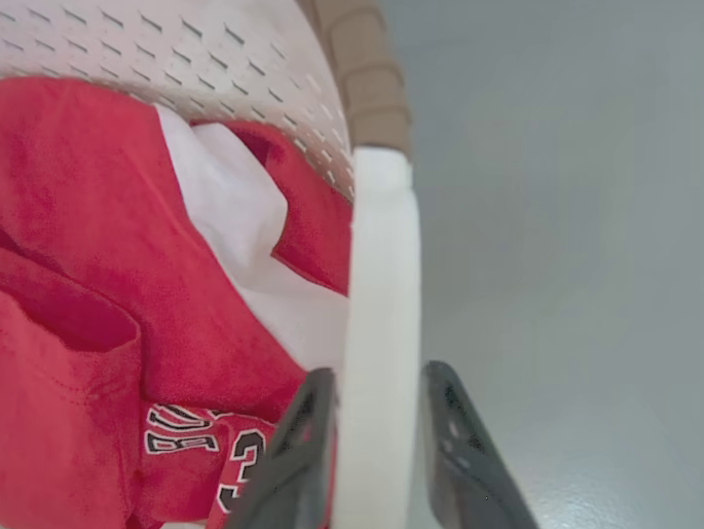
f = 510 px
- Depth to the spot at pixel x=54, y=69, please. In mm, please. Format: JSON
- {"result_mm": 162}
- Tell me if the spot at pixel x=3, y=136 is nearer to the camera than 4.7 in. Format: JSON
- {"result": false}
